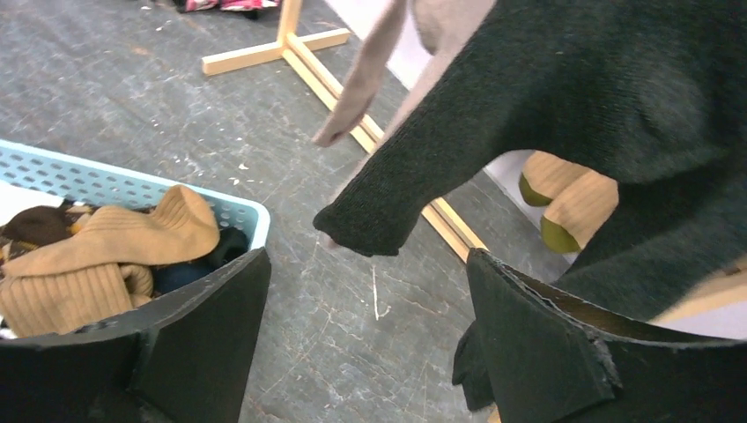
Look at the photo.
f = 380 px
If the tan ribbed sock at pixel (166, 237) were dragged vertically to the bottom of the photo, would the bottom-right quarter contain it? no
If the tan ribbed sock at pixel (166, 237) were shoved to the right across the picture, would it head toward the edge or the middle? the middle
